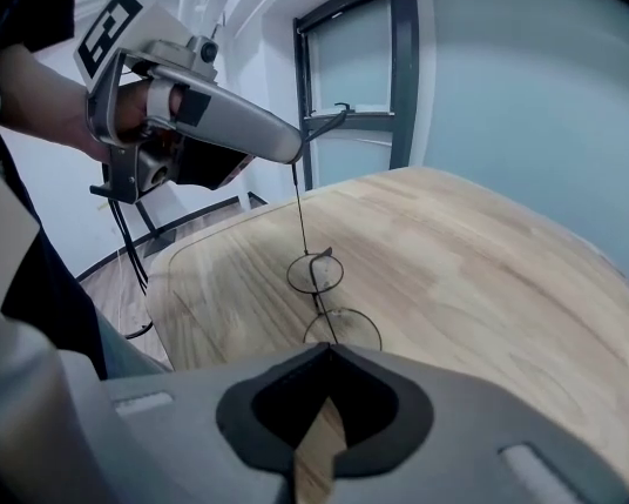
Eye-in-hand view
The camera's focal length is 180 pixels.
Q: Estimate how far from the lens the desk seen at x=488, y=279 is.
A: 13.8 centimetres
Q: Estimate how far from the lens the spot at pixel x=433, y=177 is.
A: 40.9 centimetres
Q: What depth would a depth sensor at the camera report for the spot at pixel x=297, y=262?
A: 18.3 centimetres
Q: Estimate the distance that separates the spot at pixel x=433, y=177 and the desk seen at x=488, y=279.
A: 38.4 centimetres
Q: The spot at pixel x=248, y=116 — depth?
A: 8.7 centimetres
Q: Who's closer to the camera, the spot at pixel x=212, y=268 or the spot at pixel x=385, y=203?
A: the spot at pixel x=212, y=268
